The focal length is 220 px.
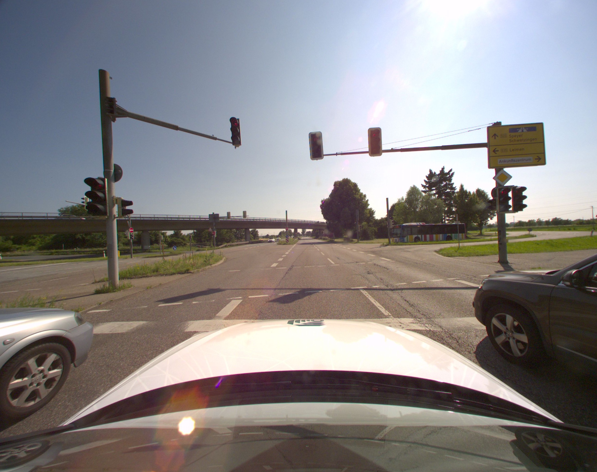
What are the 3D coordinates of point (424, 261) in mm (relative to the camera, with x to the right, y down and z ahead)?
(6617, 1413, 12161)

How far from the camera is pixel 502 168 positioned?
12.3 metres

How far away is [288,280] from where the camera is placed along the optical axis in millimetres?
7811

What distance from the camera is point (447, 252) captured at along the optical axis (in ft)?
54.1

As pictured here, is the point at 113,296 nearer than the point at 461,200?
Yes

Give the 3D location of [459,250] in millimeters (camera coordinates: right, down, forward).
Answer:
(12167, 1245, 17363)

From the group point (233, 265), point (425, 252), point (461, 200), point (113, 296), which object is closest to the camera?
point (113, 296)

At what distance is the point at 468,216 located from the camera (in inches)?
1998

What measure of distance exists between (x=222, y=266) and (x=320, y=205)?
43374mm

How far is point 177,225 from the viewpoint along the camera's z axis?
5392cm

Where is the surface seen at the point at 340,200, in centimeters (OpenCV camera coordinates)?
(852, -774, 5081)

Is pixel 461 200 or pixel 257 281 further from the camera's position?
pixel 461 200

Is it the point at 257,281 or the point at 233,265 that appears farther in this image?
the point at 233,265

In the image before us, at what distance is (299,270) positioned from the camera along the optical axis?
10.1 meters

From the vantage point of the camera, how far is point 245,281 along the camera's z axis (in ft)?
25.7

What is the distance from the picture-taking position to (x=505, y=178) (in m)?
10.7

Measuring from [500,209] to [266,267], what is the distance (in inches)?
451

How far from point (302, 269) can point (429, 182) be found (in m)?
60.2

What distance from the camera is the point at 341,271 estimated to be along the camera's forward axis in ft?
30.8

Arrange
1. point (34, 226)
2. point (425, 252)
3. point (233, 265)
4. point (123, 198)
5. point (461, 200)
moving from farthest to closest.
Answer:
point (461, 200) → point (34, 226) → point (425, 252) → point (233, 265) → point (123, 198)

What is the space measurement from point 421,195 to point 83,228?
66.2 m

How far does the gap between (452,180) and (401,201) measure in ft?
65.4

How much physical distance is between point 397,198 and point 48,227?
216 ft
